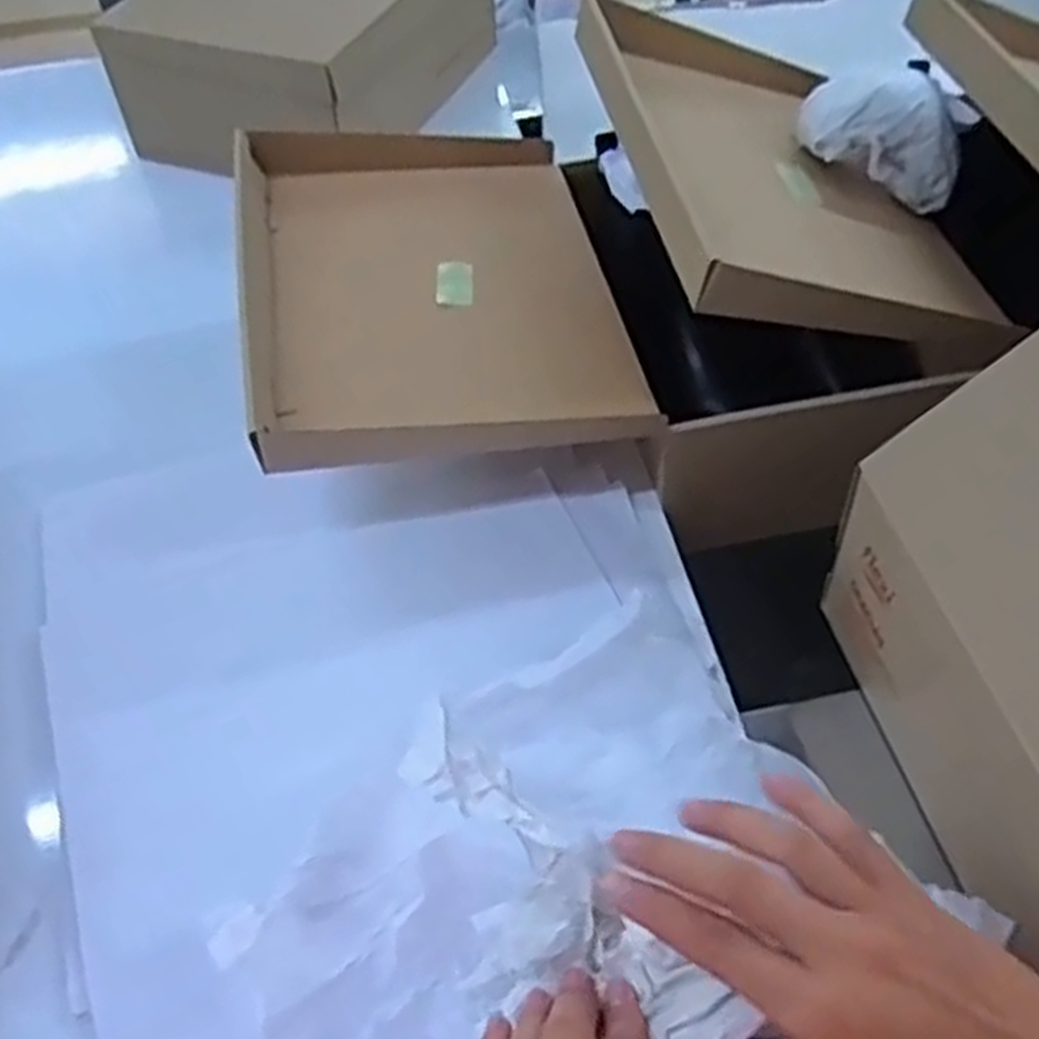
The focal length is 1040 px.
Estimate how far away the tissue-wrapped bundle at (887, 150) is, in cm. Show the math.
Opposite edges: (797, 141), (960, 141)
Actual size: about 12.1 cm
Size in pixels = 960 - 797 = 163 px
Distance from the camera = focal length * actual size / size in pixels = 1040 * 12.1 / 163 = 77.2 cm
